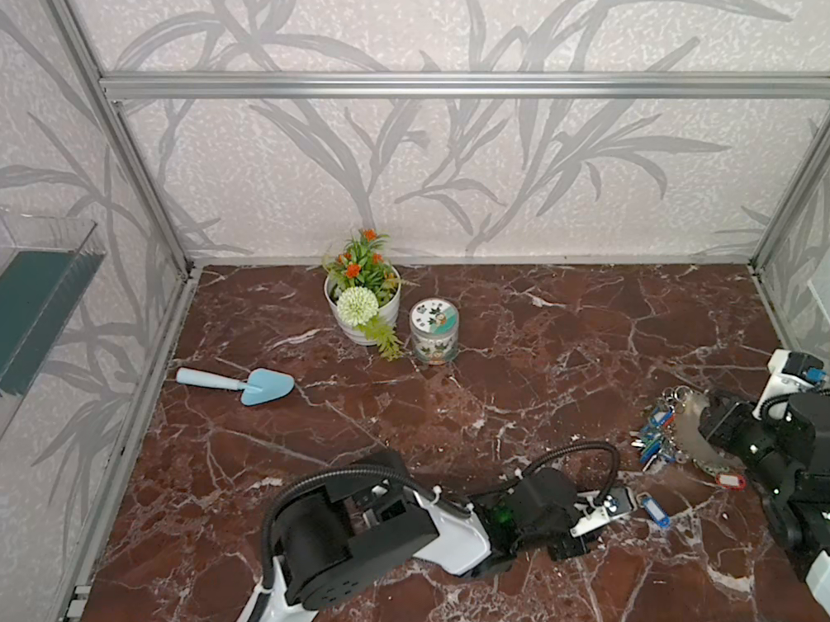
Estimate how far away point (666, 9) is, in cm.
91.1
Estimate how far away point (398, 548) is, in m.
0.514
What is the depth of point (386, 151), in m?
1.095
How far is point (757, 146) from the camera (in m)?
1.093
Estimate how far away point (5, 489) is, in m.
0.788
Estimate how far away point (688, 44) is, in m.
0.950
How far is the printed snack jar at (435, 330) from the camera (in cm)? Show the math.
Real size ≈ 11.4 cm
Edges: (435, 298), (435, 363)
Size in pixels = 363 − 298 = 65 px
Focal length ≈ 610 px
Distance = focal length × real size ÷ size in pixels = 610 × 11.4 ÷ 65 = 107.0 cm
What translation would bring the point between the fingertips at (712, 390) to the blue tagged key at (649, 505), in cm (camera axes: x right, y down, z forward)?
-5.5, 18.3, 8.9
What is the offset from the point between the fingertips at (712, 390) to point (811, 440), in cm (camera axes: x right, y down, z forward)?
0.0, 2.2, -22.3
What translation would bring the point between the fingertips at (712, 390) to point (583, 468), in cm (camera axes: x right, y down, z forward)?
-14.4, 13.8, 13.3
